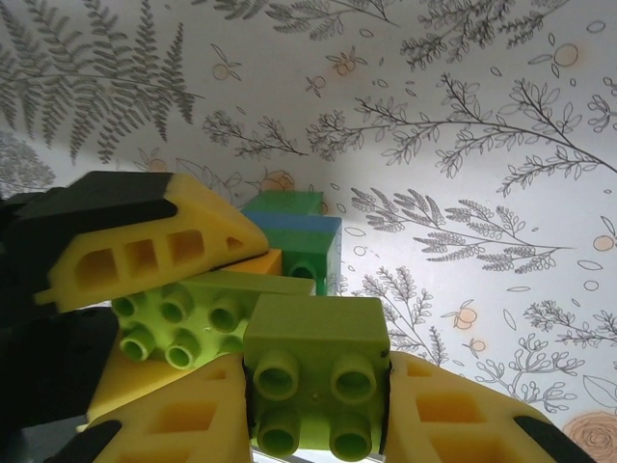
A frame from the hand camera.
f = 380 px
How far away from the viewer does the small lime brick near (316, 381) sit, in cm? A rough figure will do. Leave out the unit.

8

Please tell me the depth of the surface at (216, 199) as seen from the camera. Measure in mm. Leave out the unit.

127

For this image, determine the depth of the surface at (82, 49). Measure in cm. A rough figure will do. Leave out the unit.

21

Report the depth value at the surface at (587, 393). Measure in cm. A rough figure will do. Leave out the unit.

21

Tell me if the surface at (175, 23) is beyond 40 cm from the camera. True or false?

False

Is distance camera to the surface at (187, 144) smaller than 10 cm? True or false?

False

